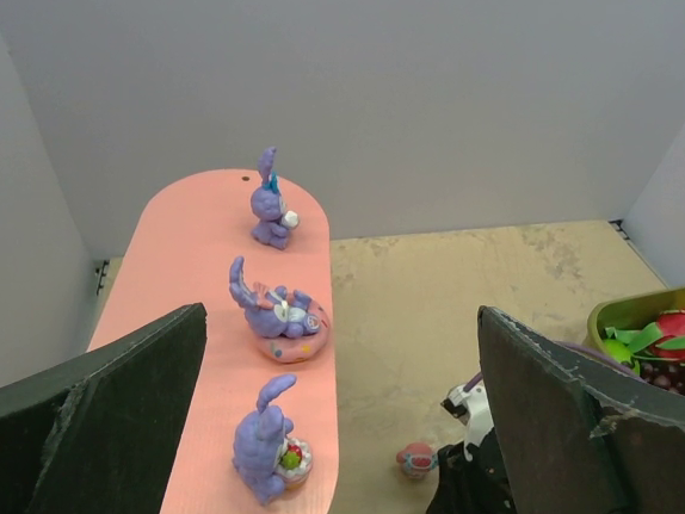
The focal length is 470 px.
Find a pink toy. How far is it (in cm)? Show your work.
Pixel: (418, 459)
Edge pixels: (403, 472), (430, 448)
Apparent size = sqrt((430 - 403)^2 + (472 - 448)^2) = 36 px
Actual size: about 4.9 cm
Depth = focal length * actual size / apparent size = 470 * 4.9 / 36 = 64.0 cm
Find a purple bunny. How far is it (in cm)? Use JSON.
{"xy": [277, 222], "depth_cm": 42.5}
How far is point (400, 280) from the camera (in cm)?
91.1
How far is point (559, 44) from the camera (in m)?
0.779
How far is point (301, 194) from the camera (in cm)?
50.1
